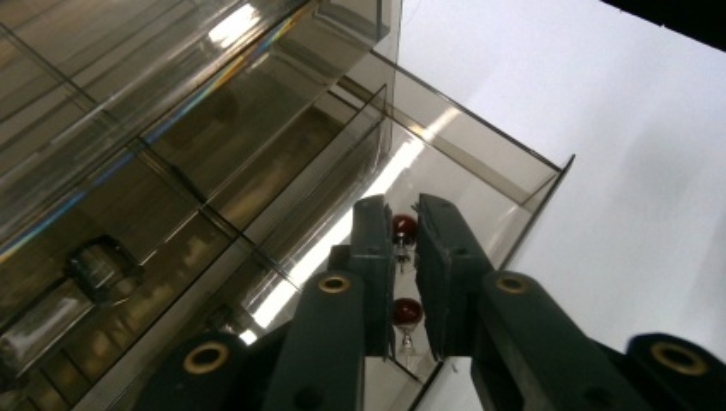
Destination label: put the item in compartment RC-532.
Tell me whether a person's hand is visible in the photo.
No, there is no person's hand in view.

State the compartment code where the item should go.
RC-532

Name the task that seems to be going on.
Picking up or placing a small earring-like item

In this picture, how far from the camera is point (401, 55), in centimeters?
Around 21.3 cm.

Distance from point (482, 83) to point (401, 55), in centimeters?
Around 4.8 cm.

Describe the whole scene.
A dark two-fingered gripper reaches toward a clear plastic organizer with drawers and dividers. Small dark red, round pieces with clear or silvery ends are visible between its fingers. The organizer sits on a plain white surface, and bright light reflects off the plastic.

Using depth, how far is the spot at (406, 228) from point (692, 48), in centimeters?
Around 23.3 cm.

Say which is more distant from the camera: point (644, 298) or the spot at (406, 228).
Point (644, 298).

